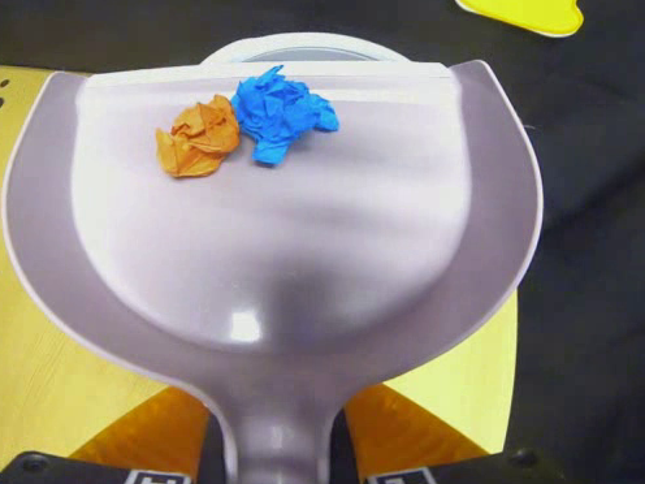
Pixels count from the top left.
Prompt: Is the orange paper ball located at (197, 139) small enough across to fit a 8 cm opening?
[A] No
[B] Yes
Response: [B] Yes

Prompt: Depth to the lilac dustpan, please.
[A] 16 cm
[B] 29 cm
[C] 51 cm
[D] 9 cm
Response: [A] 16 cm

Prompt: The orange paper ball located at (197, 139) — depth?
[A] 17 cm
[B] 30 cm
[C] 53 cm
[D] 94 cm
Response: [A] 17 cm

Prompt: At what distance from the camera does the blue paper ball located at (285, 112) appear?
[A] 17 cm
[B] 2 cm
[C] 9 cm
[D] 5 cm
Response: [A] 17 cm

